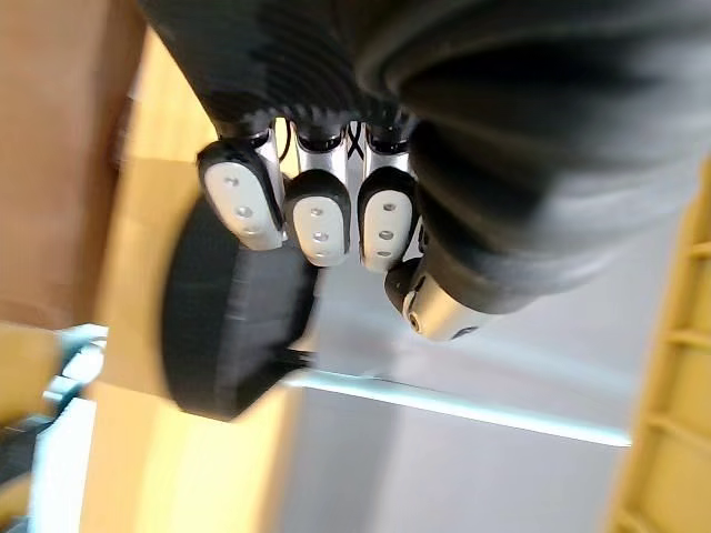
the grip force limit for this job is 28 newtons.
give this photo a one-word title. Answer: gripper
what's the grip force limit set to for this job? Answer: the grip force limit is 28 newtons.
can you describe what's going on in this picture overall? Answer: a black robotic hand with pale, dotted finger pads hangs into the top of the view over a grey surface. there's a blurry dark object below the fingers, yellow ribbed plastic on the right edge, and brown and yellowish areas on the left. a bright strip of light runs across the grey part.
So how far away from us is the spot at pixel 282,310 in this picture? Give it in centimeters. A rough figure will do. Use a full sentence. Answer: Measured from the camera, the spot at pixel 282,310 is 31 cm away.
Tell me the distance from the camera to the spot at pixel 329,37. Give it in centimeters. A rough figure will do. Use a full sentence. Answer: The camera depth at the spot at pixel 329,37 is 6 cm.
how much deeper in the frame is the spot at pixel 58,252 than the spot at pixel 251,81
Give it in centimeters. A rough figure will do. Use a full sentence. Answer: Relative to the spot at pixel 251,81, the spot at pixel 58,252 is further back by 28 cm.
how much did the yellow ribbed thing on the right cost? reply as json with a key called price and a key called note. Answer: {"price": null, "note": "can't tell the price from a photo"}
Range to the point at 227,323? Give it in centimeters. A rough figure will do. Use a full sentence. Answer: By my estimate, the point at 227,323 is 18 cm from the camera.
